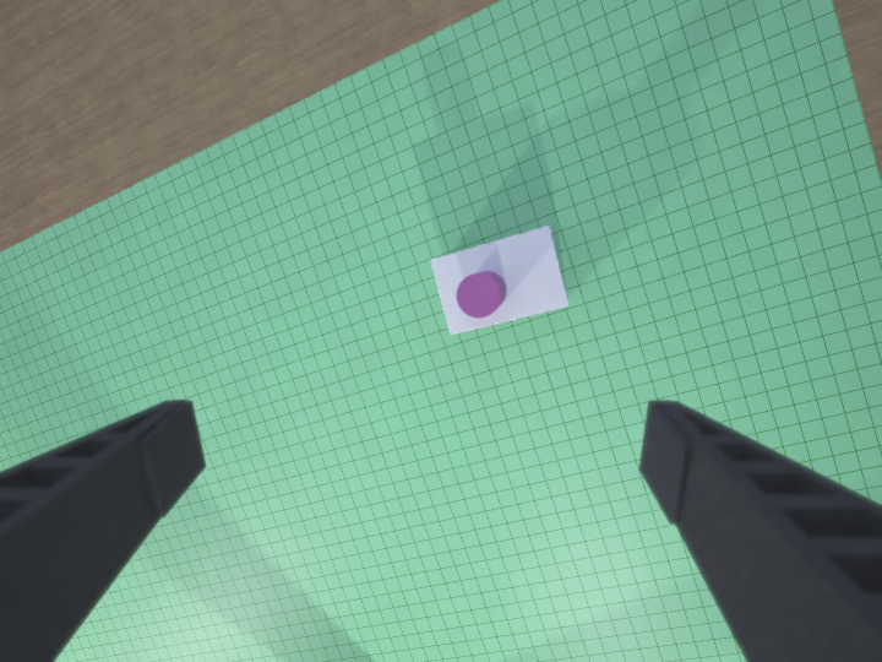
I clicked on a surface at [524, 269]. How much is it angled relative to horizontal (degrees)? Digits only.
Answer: 0
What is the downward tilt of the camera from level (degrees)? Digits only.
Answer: 74
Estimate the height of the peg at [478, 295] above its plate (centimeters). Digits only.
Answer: 3
